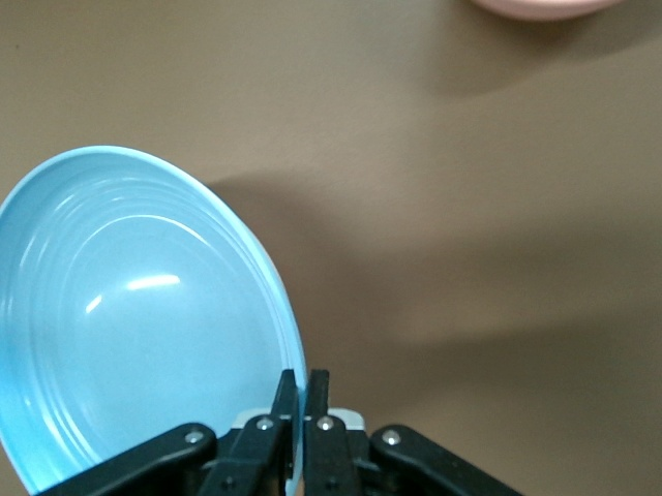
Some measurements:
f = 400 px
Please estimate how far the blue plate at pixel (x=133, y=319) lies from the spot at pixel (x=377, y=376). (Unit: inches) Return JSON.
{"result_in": 5.7}

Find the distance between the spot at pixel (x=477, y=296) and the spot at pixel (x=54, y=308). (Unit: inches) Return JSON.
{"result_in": 9.2}

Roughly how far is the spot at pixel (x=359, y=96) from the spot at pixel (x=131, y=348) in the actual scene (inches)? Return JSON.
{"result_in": 7.4}

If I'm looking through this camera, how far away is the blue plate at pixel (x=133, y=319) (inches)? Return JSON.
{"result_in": 8.1}

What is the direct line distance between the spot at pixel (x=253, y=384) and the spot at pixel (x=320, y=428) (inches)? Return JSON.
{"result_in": 3.0}

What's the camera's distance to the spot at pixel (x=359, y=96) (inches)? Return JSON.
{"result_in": 9.3}

